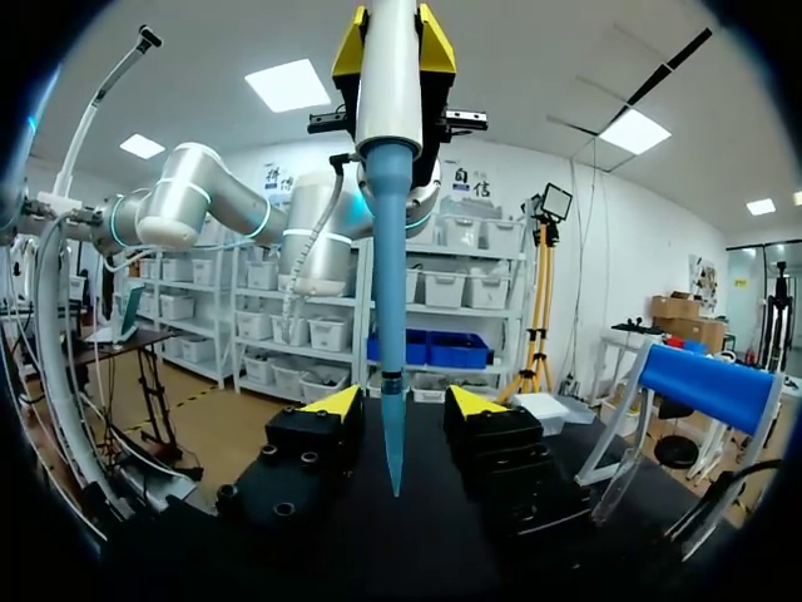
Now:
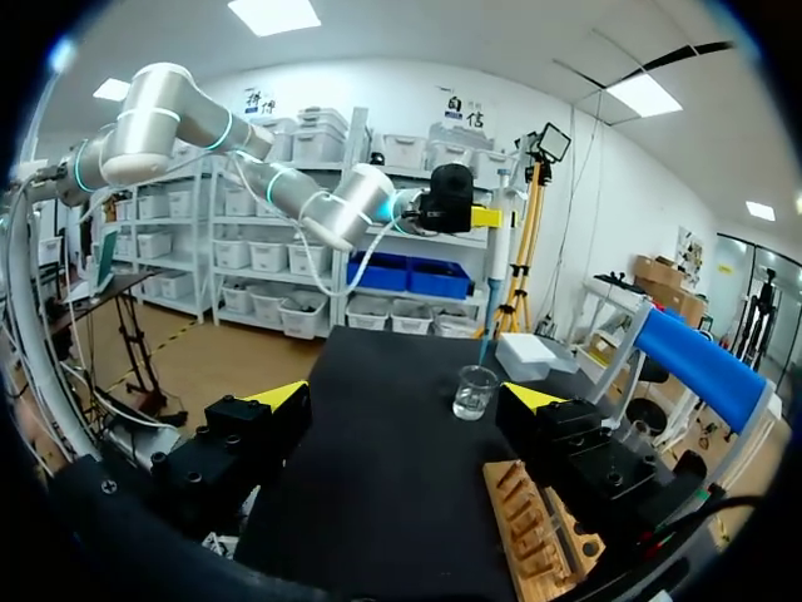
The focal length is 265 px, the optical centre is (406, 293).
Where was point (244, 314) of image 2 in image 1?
[265, 384]
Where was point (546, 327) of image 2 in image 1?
[569, 387]
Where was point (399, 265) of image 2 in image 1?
[418, 339]
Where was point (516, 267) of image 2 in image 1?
[533, 331]
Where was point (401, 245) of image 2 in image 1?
[420, 320]
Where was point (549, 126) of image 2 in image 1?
[550, 186]
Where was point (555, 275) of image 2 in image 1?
[573, 333]
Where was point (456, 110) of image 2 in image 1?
[463, 182]
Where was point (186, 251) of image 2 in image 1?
[208, 318]
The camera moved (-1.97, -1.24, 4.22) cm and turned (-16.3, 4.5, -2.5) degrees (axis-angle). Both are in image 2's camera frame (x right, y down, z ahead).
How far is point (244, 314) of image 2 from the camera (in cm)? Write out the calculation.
Match in image 1: (265, 384)
Lens distortion: too large to triangulate
Depth: about 197.2 cm
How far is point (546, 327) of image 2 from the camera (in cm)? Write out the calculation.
Match in image 1: (569, 387)
Lens distortion: too large to triangulate
Depth: about 250.0 cm
